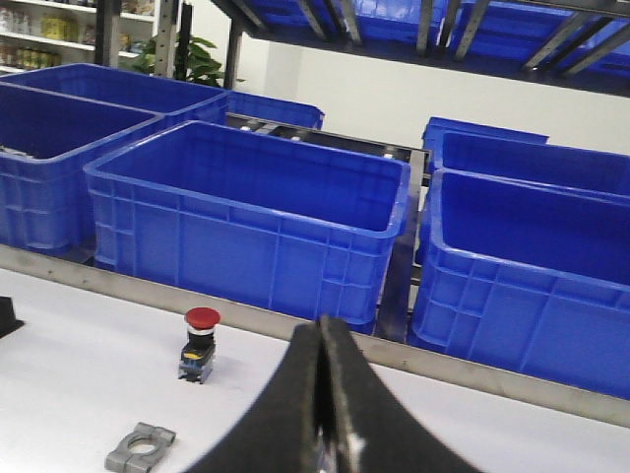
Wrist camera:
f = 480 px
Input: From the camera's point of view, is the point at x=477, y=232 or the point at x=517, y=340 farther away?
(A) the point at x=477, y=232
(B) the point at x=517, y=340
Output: A
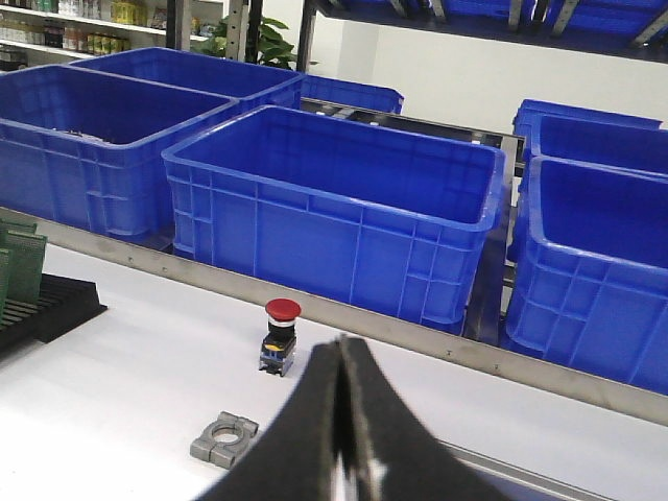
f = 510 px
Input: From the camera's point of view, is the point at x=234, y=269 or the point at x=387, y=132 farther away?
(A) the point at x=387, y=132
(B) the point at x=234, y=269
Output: A
